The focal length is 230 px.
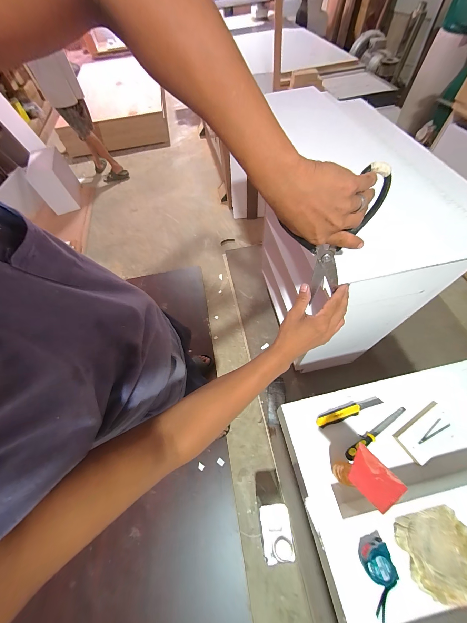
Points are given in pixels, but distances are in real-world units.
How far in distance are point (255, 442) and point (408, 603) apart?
0.715 metres

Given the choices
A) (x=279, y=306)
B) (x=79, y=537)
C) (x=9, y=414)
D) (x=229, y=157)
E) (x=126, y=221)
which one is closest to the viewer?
(x=9, y=414)

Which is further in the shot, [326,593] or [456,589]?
[326,593]

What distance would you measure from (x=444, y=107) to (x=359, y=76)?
0.710m

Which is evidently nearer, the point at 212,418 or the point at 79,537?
the point at 79,537

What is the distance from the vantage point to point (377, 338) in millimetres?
937

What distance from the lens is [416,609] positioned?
0.535 metres

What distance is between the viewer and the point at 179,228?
79.03 inches

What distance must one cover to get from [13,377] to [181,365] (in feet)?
1.217

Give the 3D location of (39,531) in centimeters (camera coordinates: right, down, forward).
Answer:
(-14.2, 16.0, 16.5)

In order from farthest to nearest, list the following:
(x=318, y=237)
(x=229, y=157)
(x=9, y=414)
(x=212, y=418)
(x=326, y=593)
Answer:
(x=229, y=157)
(x=326, y=593)
(x=212, y=418)
(x=318, y=237)
(x=9, y=414)

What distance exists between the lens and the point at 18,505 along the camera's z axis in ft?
0.512

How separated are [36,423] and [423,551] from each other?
884mm

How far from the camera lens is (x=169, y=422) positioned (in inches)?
12.66

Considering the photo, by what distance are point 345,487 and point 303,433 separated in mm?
165

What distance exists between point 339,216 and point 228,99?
6.33 inches

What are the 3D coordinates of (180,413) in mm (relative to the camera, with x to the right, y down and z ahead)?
(-77, 149, 331)

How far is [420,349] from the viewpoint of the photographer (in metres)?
1.320

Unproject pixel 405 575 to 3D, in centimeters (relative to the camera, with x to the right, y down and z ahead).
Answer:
(43.3, 66.4, 56.9)

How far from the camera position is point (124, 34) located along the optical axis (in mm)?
191

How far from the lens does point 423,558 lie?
0.556 meters

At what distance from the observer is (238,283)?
5.133ft

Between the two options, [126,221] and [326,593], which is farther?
[126,221]
